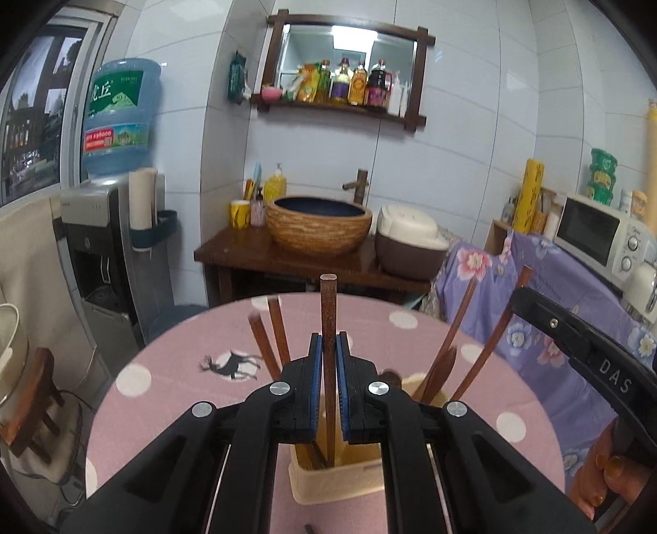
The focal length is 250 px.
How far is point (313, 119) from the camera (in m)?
0.957
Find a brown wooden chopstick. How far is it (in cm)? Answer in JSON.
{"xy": [523, 277], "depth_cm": 13.0}
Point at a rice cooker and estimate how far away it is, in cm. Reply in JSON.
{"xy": [411, 247], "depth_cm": 68.6}
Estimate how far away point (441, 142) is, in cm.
96.7
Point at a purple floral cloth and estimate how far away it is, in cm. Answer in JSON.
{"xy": [530, 355], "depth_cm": 66.3}
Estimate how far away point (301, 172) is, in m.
1.066
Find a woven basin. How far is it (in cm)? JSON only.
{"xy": [308, 225], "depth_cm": 73.7}
